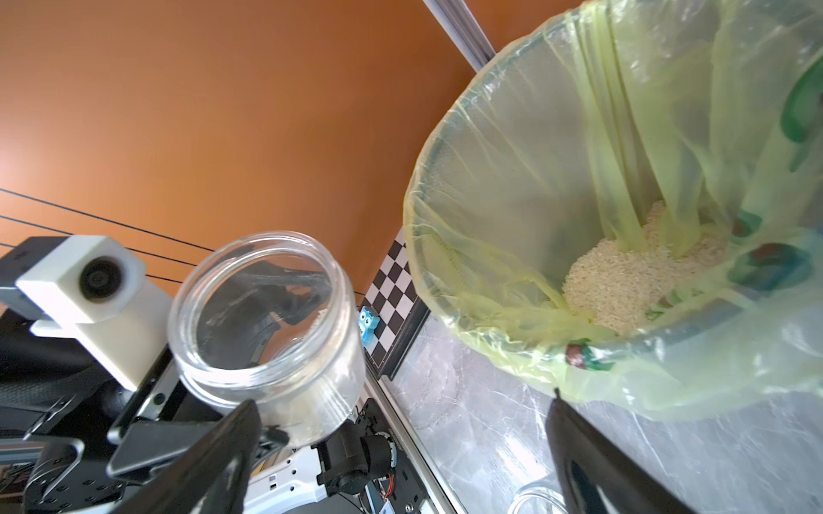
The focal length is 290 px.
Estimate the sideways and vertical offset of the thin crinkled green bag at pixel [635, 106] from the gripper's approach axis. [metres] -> Right 0.177m, then up 0.082m.
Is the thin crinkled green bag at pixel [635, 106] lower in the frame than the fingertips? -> No.
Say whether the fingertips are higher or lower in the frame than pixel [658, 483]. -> Higher.
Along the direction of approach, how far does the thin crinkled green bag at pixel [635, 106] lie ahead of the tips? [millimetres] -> 183mm.
